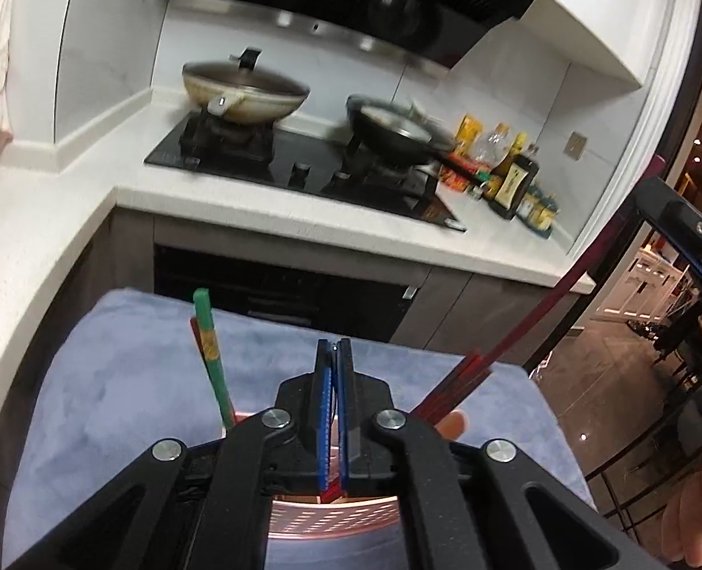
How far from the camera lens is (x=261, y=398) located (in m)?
0.384

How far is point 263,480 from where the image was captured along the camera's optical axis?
64mm

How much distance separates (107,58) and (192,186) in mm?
388

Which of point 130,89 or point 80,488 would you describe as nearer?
point 80,488

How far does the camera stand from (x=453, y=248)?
0.763 metres

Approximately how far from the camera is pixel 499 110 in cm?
113.7

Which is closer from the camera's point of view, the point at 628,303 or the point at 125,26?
the point at 125,26

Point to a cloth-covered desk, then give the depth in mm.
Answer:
(115, 401), 301 mm

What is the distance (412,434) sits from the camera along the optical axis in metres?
0.075

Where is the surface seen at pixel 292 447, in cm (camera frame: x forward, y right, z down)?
(7.5, -1.3, 3.8)

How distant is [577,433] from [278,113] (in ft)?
6.738

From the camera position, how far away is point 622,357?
238.9cm

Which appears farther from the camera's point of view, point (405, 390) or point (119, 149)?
point (119, 149)

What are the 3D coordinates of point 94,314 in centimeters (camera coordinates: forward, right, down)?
(37.8, -33.9, 4.6)

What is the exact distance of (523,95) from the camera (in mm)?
1108

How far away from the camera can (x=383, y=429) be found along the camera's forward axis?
0.251 feet

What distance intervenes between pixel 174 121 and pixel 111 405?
81.8 cm

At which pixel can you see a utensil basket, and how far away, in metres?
(334, 513), 0.206 metres

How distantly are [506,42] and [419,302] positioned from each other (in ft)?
3.258
